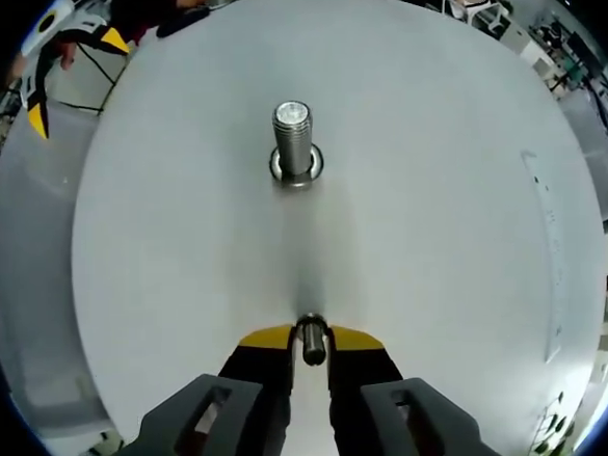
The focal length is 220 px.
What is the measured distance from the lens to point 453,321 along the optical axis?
138 mm

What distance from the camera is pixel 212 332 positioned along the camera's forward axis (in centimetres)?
13.9

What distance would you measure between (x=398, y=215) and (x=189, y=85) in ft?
0.841

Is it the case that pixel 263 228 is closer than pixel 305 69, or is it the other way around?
pixel 263 228

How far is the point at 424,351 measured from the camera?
13.4cm

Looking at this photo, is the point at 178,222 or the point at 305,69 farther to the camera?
the point at 305,69

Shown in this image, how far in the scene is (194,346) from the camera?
0.136 meters

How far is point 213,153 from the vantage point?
6.63 inches

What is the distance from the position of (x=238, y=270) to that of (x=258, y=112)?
137mm

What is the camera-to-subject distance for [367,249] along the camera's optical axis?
15.1 cm

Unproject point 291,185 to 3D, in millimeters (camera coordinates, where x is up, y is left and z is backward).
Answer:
(29, 8, -148)

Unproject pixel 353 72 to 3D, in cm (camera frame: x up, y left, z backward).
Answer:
(16.6, -5.3, -18.8)

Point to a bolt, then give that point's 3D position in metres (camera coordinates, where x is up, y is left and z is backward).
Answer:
(295, 135), at (0.045, 0.004, -0.101)

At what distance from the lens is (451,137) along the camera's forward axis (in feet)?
0.566

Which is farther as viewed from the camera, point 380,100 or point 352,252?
point 380,100

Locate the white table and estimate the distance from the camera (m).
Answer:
(429,186), 0.161 m

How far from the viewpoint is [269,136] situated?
0.559ft

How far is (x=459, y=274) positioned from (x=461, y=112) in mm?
185

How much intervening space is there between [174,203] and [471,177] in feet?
0.885
